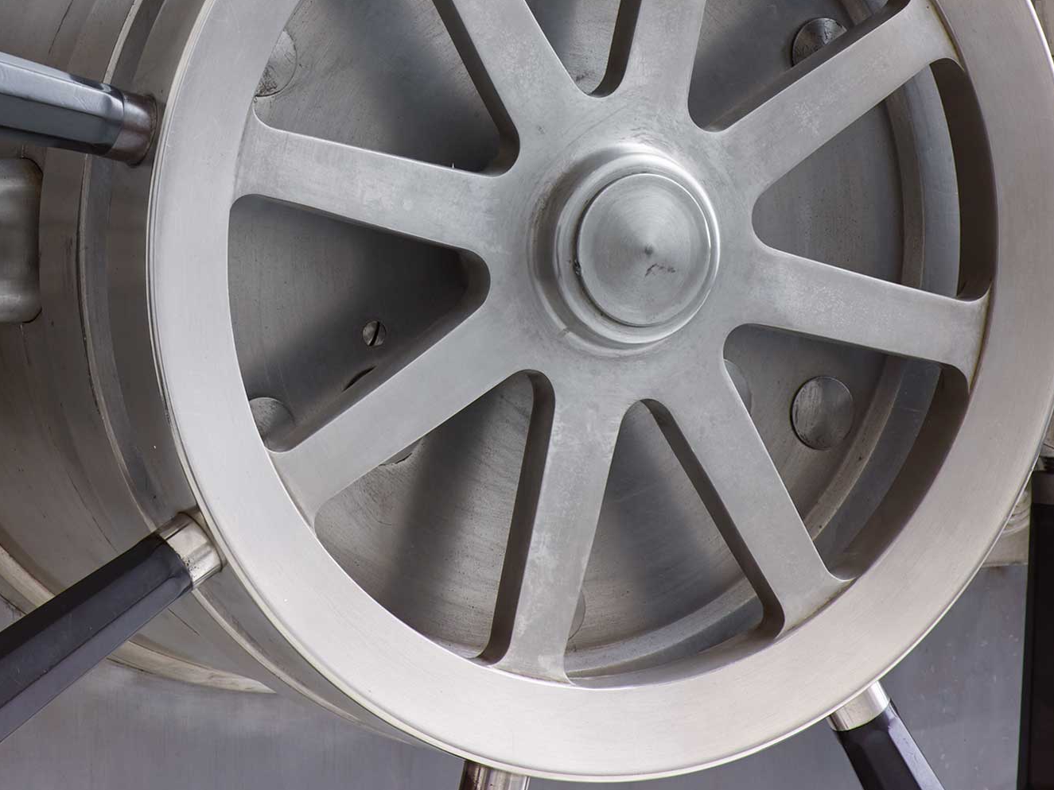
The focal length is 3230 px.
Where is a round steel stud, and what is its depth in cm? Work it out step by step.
Position in the image: (646, 249)
Edge pixels: (642, 327), (651, 171)
Size in the image = √((651 − 642)² + (327 − 171)²) = 156 px
Actual size ≈ 5.8 cm
Distance from the camera = focal length × actual size ÷ size in the image = 3230 × 5.8 ÷ 156 = 120.1 cm
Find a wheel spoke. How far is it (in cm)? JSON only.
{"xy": [484, 4], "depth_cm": 119.7}
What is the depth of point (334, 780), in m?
1.480
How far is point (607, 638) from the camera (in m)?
1.304
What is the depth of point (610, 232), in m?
1.184
